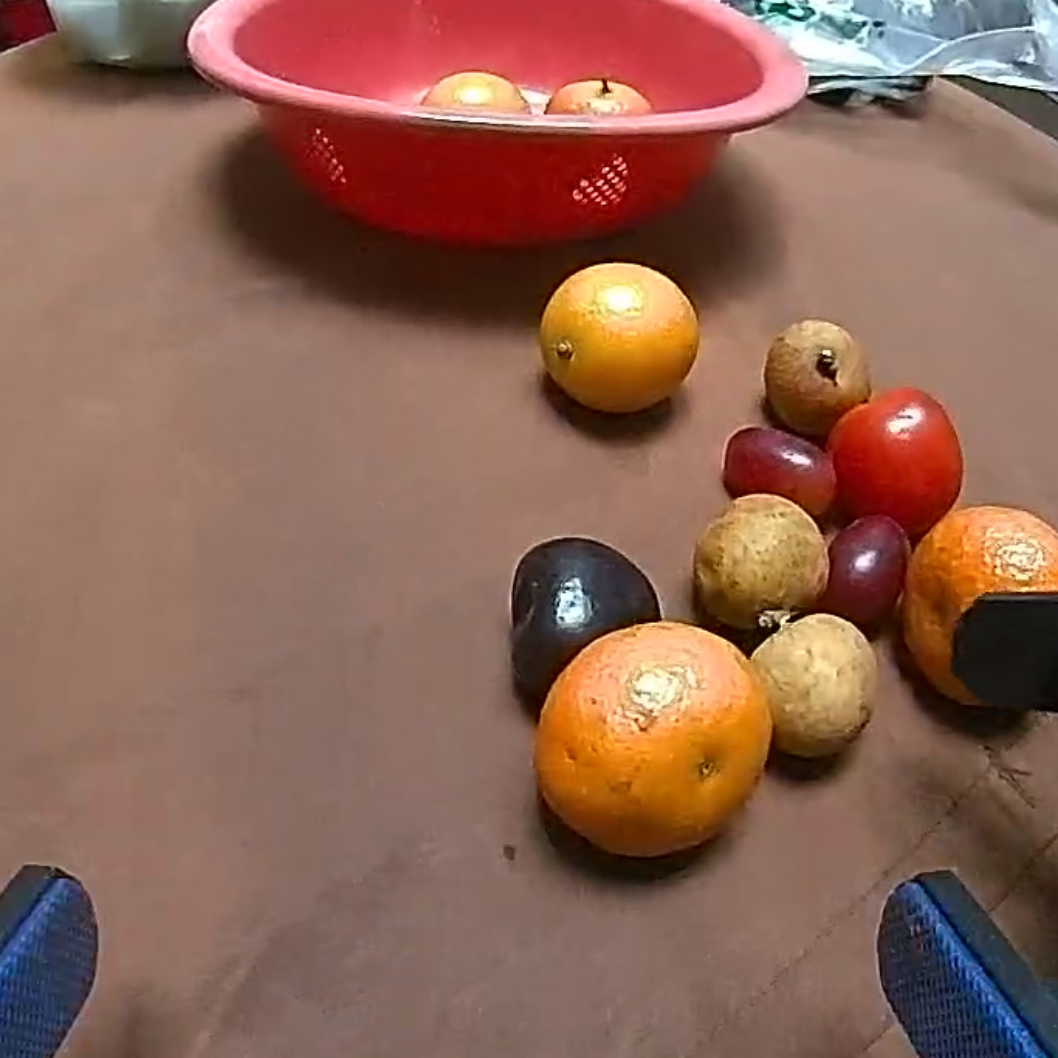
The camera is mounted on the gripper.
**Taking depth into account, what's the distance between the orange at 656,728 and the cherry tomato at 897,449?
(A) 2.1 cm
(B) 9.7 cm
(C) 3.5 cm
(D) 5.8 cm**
(B)

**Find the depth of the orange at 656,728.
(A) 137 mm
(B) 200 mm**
(A)

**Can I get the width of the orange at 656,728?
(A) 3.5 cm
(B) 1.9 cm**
(A)

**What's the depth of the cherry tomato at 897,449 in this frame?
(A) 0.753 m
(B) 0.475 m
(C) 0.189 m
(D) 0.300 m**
(C)

